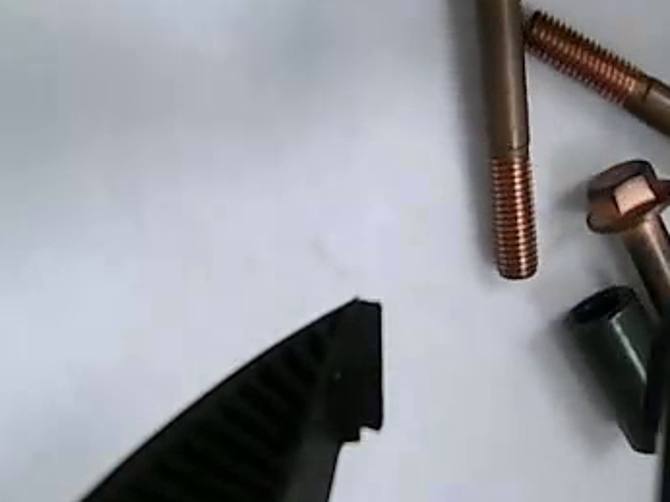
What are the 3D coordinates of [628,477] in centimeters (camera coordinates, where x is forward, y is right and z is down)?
(21.0, 7.1, 5.5)

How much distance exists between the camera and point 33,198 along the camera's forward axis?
0.208 meters

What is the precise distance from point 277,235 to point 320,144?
23 mm

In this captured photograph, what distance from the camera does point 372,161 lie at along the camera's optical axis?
20.2cm

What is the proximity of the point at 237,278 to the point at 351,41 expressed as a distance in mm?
61

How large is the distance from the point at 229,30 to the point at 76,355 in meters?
0.083

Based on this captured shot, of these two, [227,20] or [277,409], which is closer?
[277,409]

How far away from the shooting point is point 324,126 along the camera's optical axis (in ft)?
0.661

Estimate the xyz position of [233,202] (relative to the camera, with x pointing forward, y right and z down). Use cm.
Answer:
(20.5, -2.3, -1.1)

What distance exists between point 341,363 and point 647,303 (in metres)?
0.107

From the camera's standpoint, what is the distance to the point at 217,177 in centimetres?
20.4

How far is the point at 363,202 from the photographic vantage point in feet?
0.667

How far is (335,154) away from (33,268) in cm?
7.4

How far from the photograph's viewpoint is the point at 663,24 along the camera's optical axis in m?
0.193

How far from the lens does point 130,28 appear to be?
0.660 feet

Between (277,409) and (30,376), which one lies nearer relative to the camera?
(277,409)

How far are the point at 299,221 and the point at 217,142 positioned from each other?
26 millimetres

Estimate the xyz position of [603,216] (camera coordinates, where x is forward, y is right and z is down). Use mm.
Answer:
(187, 59, -8)

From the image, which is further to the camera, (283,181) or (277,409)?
(283,181)

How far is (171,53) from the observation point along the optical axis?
201 mm

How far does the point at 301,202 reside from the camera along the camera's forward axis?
20.4cm
